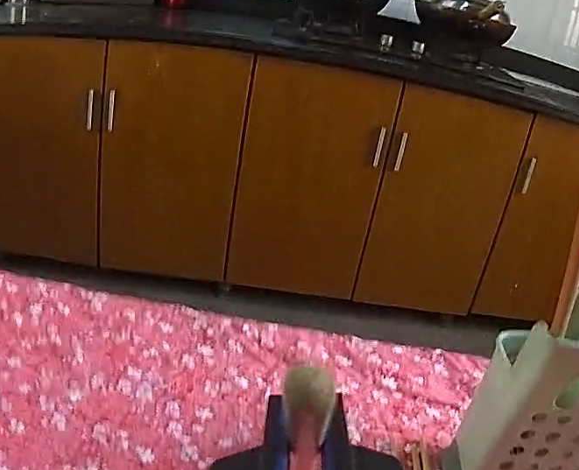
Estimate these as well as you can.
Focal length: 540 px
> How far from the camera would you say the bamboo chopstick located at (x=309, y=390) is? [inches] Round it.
The bamboo chopstick located at (x=309, y=390) sits about 4 inches away.
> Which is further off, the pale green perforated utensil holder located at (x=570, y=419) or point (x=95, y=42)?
I'd go with point (x=95, y=42).
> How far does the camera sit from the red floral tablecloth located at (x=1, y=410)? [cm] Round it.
That's 31 centimeters.
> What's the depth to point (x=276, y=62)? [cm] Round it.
Approximately 130 centimeters.
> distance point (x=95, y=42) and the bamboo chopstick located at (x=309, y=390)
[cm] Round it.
I get 137 centimeters.
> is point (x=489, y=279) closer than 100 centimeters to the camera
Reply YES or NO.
NO
